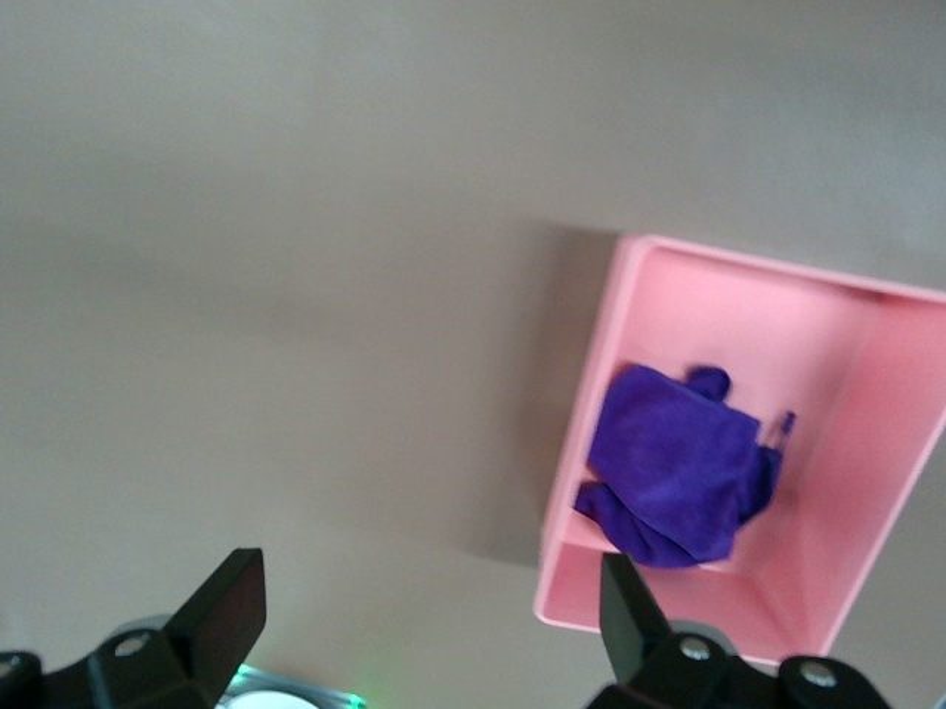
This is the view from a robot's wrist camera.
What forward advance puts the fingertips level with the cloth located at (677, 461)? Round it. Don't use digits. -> thirty-three centimetres
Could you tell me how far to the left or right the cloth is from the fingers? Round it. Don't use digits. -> right: nineteen centimetres
